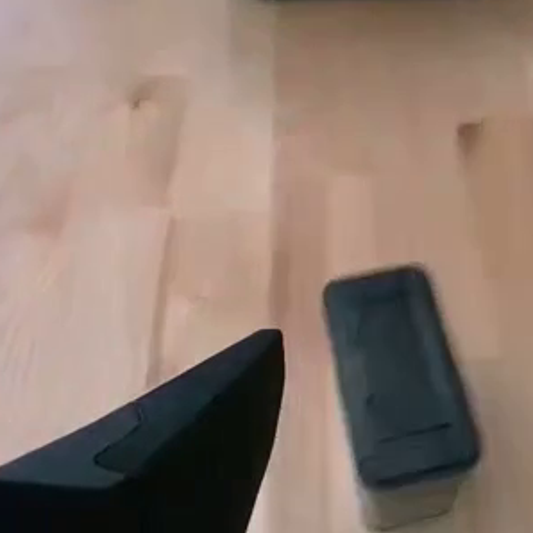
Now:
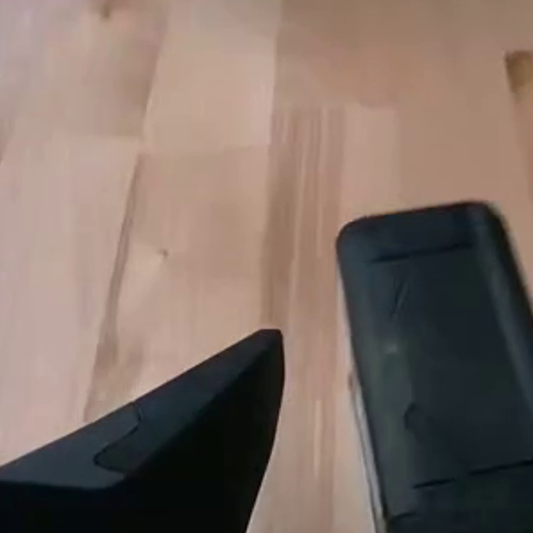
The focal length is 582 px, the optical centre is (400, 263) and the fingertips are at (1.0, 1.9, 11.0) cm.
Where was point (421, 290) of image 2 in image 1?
[375, 325]
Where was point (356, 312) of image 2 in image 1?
[335, 342]
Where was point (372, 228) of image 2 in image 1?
[345, 285]
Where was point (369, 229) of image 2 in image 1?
[343, 287]
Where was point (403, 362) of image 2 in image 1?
[363, 369]
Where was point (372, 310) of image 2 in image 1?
[347, 339]
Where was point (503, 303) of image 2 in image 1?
[427, 329]
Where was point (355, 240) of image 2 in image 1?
[334, 294]
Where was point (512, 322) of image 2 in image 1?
[432, 341]
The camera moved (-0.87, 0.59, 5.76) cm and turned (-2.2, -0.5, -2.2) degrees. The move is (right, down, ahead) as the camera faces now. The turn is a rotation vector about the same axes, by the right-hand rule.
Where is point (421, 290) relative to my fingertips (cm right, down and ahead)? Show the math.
Match in image 1: (375, 325)
Lens distortion: small
Without the rotation = (375, 325) rotated by (2.2, 0.5, 2.2) degrees = (378, 302)
Disparity in x = 378 - 421 = -43 px
Pixels from centre = 378 - 400 = -22 px
Depth = (focal length * move right - pixels from centre * move ahead) / disparity = (582 * (-0.87) - (-22) * 5.76) / (-43) = (-506.34 - (-126.72)) / (-43) = -379.62 / (-43) = 8.8 cm
Right of the camera = (x - centre x) * depth / focal length = (421 - 400) * 8.8 / 582 = 0.3 cm
Down from the camera = (y - centre y) * depth / focal length = (290 - 263) * 8.8 / 582 = 0.4 cm
From the fingertips = (right, down, depth) - fingertips = (0.3, 0.4, 8.8) - (1.0, 1.9, 11.0) = (-0.7, -1.5, -2.2) cm
Between the fingers? no
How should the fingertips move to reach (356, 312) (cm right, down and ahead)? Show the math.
Match in image 1: (335, 342)
Lens distortion: small, but the shift is too small to rely on once the turn is undone
Depth: about 9.1 cm
Right of the camera = (x - centre x) * depth / focal length = (356 - 400) * 9.1 / 582 = -0.7 cm
Down from the camera = (y - centre y) * depth / focal length = (312 - 263) * 9.1 / 582 = 0.8 cm
From the fingertips = (right, down, depth) - fingertips = (-0.7, 0.8, 9.1) - (1.0, 1.9, 11.0) = (-1.7, -1.1, -1.9) cm
Between the fingers? maybe
